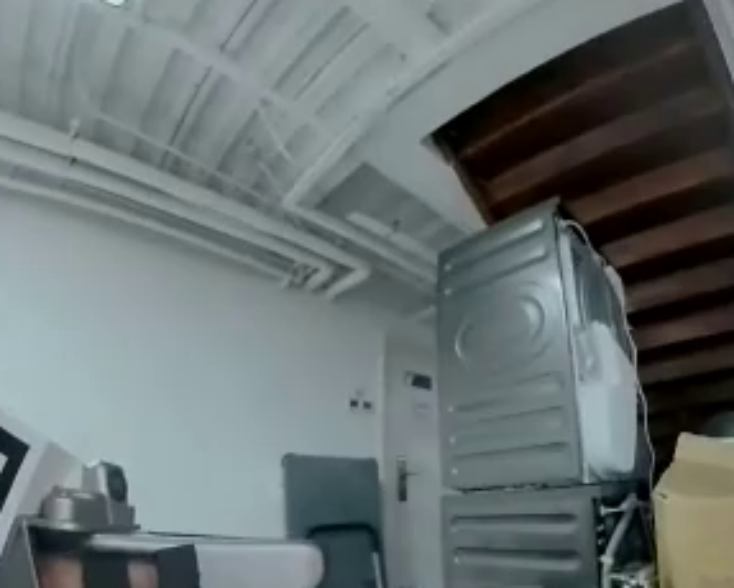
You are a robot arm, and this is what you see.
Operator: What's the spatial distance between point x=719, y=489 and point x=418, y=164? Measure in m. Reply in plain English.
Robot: The real-world distance between point x=719, y=489 and point x=418, y=164 is approximately 1.769 m.
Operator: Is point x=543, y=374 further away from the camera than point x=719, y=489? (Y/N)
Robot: Y
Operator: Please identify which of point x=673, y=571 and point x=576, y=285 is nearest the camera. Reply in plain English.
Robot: Between point x=576, y=285 and point x=673, y=571, the nearer to the camera turns out to be point x=673, y=571.
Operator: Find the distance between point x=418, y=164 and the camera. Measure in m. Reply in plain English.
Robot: By my estimate, point x=418, y=164 is 1.863 m from the camera.
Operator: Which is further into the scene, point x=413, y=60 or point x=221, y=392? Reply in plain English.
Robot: For point x=413, y=60 versus point x=221, y=392, the deeper object is point x=221, y=392.
